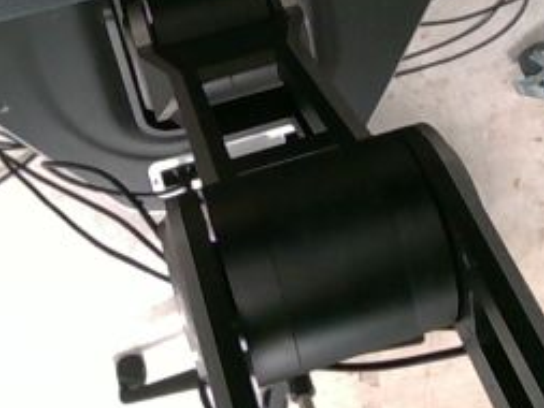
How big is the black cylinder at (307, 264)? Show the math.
Physical span ≈ 11.8 cm
Opposite edges: (231, 288), (441, 223)
Span in pixels = √((441 - 231)² + (288 - 223)²) = 220 px
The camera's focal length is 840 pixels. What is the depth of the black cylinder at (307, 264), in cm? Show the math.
Distance from the camera = focal length × physical span / span in pixels = 840 × 11.8 / 220 = 45.1 cm
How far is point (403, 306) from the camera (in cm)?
45.7
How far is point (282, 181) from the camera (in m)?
0.47
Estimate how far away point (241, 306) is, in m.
0.44
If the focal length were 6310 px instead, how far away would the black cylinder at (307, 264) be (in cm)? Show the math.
Distance from the camera = focal length × physical span / span in pixels = 6310 × 11.8 / 220 = 338.4 cm
